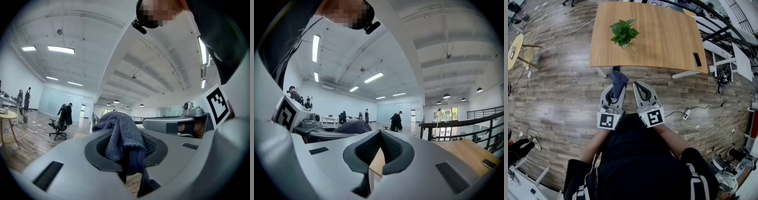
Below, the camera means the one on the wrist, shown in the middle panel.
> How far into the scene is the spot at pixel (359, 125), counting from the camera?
Roughly 138 mm.
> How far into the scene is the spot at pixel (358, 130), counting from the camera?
Roughly 128 mm.
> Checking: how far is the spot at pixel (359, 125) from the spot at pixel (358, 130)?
Just about 15 mm.
